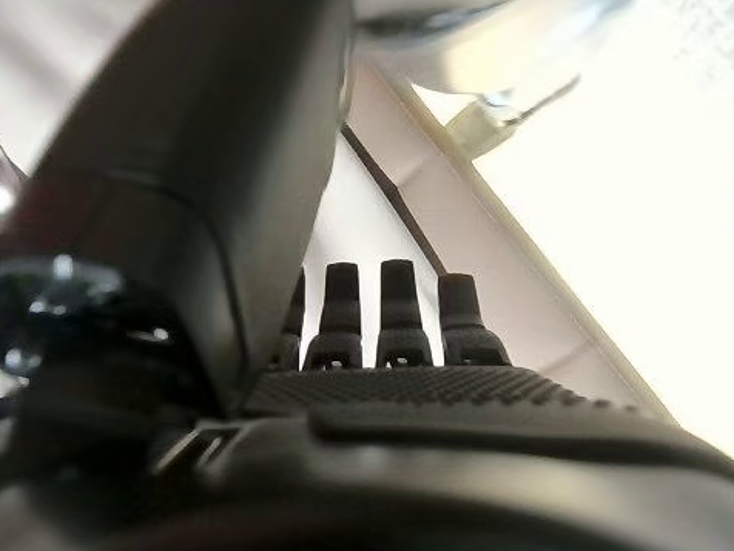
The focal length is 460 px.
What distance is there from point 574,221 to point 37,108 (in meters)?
0.601

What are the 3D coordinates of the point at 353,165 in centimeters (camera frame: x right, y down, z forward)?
(-1.4, -11.3, 47.3)

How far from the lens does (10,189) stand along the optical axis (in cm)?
39.8

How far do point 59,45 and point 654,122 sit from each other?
2.043 feet

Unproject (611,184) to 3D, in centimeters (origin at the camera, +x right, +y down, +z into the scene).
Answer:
(29.1, -11.0, 57.8)

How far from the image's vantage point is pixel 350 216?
461 millimetres

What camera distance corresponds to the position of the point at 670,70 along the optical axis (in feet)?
1.717

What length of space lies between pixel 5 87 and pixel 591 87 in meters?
0.610

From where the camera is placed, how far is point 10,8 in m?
0.395

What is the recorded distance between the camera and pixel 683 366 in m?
0.615

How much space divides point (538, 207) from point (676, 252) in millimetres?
159

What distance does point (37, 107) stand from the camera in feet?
1.304

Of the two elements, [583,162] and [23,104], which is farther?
[583,162]

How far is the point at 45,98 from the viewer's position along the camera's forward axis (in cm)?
39.8

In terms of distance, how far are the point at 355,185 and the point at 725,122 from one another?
0.406 meters

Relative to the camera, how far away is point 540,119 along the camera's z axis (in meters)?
0.583

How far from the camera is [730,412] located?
2.010 ft

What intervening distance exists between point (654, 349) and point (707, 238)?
0.150 metres

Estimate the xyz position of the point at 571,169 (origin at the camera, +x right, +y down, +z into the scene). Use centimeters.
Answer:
(25.0, -13.2, 58.8)
